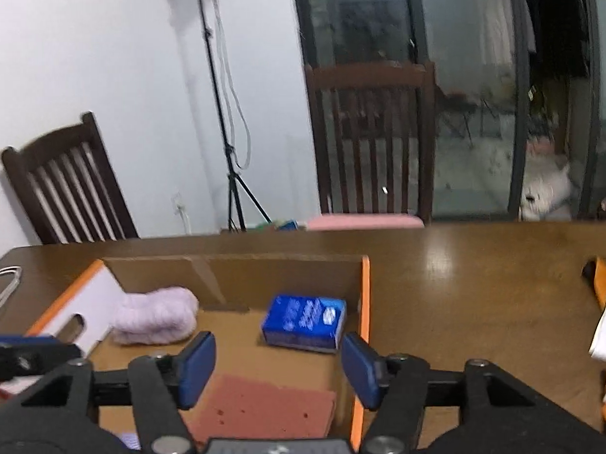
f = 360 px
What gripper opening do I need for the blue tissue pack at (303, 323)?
76 mm
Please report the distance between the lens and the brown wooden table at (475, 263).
411 mm
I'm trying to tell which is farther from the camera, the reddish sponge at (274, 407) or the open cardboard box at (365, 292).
the open cardboard box
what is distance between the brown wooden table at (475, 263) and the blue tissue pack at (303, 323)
241 mm
